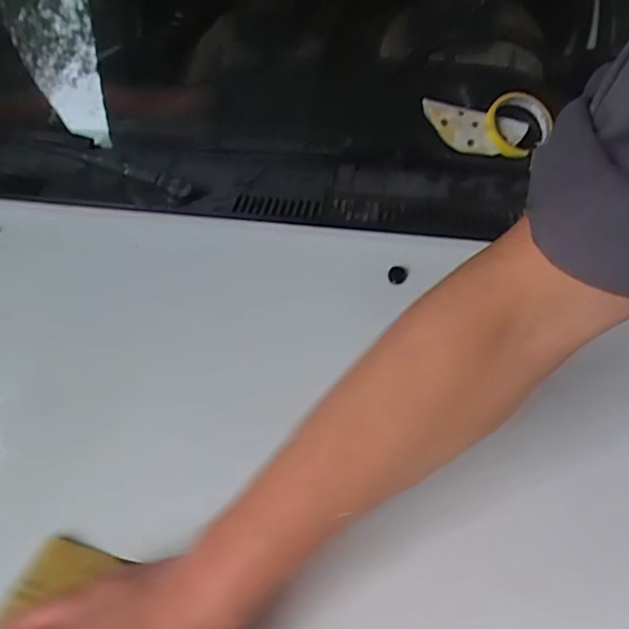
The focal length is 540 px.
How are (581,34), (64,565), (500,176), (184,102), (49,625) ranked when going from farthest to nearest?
(581,34) → (184,102) → (500,176) → (64,565) → (49,625)

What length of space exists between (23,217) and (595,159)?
0.723 m

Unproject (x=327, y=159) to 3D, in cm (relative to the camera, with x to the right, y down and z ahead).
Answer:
(1.8, -21.3, 73.8)

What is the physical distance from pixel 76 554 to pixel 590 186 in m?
0.374

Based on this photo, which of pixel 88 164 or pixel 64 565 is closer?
pixel 64 565

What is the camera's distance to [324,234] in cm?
64.7

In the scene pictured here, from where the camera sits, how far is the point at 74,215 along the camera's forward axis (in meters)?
0.707

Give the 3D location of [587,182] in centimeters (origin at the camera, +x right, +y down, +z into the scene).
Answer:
(11.9, -5.7, 23.5)

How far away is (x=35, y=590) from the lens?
1.130ft

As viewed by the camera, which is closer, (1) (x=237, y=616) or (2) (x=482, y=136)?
(1) (x=237, y=616)

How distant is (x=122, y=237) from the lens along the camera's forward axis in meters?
0.720

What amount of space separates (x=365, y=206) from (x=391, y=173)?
0.290ft

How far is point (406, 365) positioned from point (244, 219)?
0.436 meters

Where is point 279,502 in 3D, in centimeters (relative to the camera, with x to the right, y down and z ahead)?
(-1.9, 10.0, 28.7)

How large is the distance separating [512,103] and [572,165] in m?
0.558

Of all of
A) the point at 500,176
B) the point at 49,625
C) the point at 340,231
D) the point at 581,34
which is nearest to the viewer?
the point at 49,625

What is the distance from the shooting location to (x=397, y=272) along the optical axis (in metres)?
0.583

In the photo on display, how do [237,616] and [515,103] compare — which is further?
[515,103]

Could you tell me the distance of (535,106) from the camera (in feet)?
2.423

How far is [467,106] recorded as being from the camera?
750 millimetres

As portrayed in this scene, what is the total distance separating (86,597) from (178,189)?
52.3 centimetres

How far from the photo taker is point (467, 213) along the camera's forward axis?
65.9 cm

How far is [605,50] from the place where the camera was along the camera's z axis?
1.626 m
